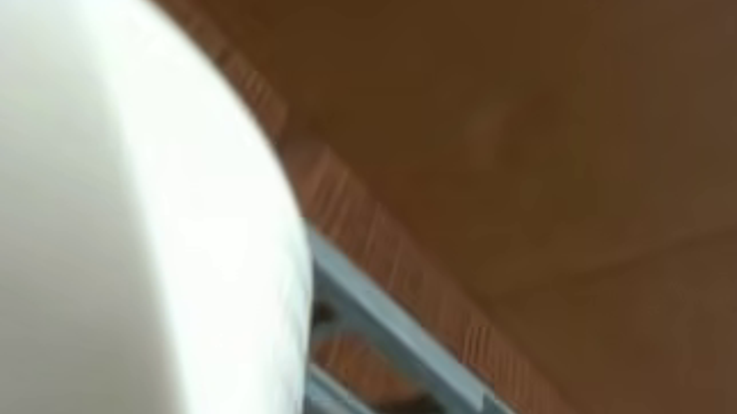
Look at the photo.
Range to the spot at (532,325)?
458 mm
Is the spot at (658,97) farther from the camera than the spot at (452,341)? Reply YES or NO.
NO
need distance the spot at (660,76) to the spot at (532,325)
179 mm
I'm checking: the spot at (461,56) further than 140 mm from the camera? Reply YES or NO.
YES
How far is the spot at (397,62) from me, looking through this camera?
352 mm
What depth does the camera see the spot at (598,62) at?
335 mm
please estimate depth for the spot at (660,76)
334 mm
Checking: how far is the spot at (452,341) from the spot at (461,56)?
166 mm
